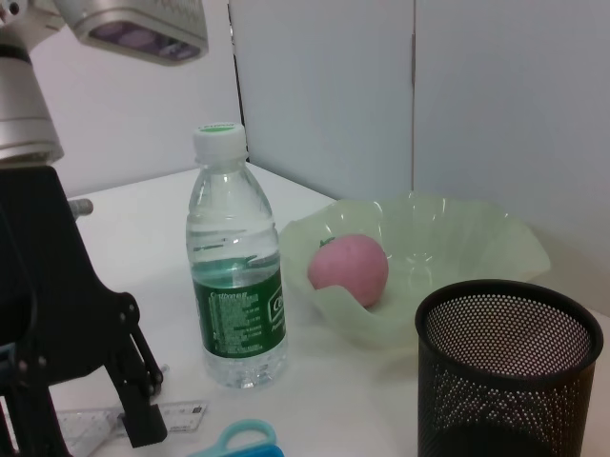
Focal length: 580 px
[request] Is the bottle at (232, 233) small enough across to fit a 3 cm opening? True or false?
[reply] false
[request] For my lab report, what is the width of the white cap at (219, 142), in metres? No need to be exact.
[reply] ~0.03 m
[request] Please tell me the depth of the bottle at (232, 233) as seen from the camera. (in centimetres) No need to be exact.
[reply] ~36 cm
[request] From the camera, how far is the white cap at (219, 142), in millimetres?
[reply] ~340 mm
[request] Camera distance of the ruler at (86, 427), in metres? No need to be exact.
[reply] ~0.37 m
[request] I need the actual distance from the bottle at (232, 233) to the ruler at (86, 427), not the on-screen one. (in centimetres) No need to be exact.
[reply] ~16 cm
